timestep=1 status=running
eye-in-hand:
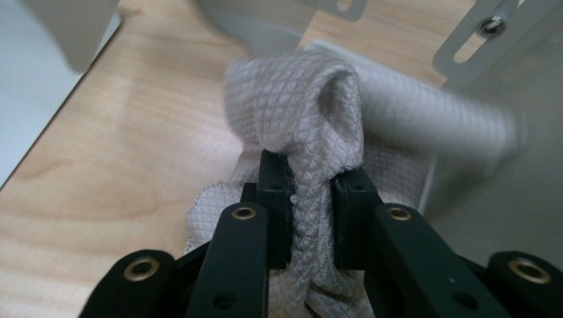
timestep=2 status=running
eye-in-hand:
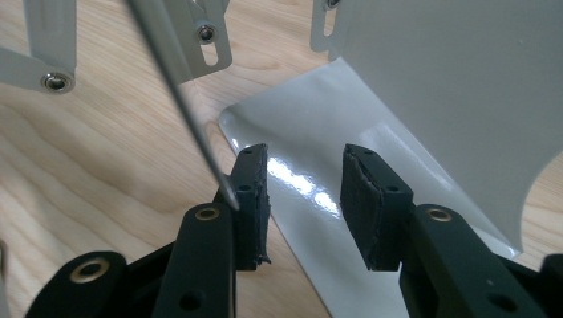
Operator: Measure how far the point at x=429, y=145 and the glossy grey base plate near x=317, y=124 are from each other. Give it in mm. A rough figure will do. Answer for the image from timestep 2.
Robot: about 59 mm
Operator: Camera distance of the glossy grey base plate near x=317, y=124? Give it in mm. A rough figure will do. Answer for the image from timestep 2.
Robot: about 159 mm
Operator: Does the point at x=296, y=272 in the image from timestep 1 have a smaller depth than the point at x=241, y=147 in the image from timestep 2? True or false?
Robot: true
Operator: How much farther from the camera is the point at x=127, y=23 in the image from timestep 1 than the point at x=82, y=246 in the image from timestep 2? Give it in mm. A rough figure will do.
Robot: 34 mm
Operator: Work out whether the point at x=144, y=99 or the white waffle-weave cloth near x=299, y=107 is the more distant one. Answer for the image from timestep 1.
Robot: the point at x=144, y=99
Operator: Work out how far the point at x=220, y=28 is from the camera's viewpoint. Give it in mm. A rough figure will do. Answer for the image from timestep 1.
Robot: about 169 mm
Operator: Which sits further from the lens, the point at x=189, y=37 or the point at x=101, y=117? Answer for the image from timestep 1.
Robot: the point at x=189, y=37
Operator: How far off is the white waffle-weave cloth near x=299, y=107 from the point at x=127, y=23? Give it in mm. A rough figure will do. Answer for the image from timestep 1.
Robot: about 136 mm
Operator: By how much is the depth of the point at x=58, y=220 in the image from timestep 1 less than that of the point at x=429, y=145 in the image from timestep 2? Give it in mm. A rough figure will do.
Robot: 34 mm
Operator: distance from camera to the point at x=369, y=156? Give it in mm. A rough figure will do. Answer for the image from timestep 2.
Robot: about 92 mm
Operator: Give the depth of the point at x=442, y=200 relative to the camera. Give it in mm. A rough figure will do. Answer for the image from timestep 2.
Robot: about 134 mm
